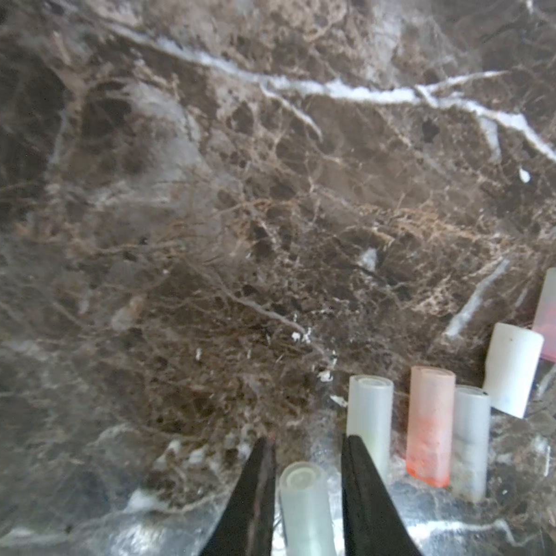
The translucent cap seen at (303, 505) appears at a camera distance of 10.4 cm.
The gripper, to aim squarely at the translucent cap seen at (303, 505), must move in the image down.
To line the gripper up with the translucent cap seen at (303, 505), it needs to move 0.2 cm left.
